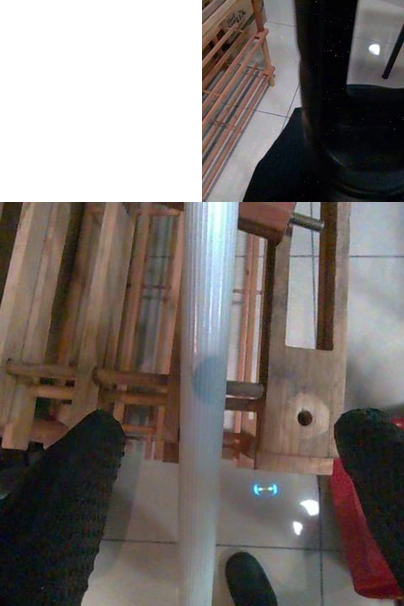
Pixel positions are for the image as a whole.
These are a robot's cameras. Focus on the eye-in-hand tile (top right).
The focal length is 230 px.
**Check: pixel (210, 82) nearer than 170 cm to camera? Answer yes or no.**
Yes.

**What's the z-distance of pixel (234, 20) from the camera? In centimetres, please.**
74.7 cm, roughly.

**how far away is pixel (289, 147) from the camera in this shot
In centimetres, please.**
Pixel (289, 147) sits about 6.5 cm away.

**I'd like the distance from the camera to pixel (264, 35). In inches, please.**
About 30.6 in.

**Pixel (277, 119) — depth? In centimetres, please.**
Roughly 88.1 cm from the viewpoint.

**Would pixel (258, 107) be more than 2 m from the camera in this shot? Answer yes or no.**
No.

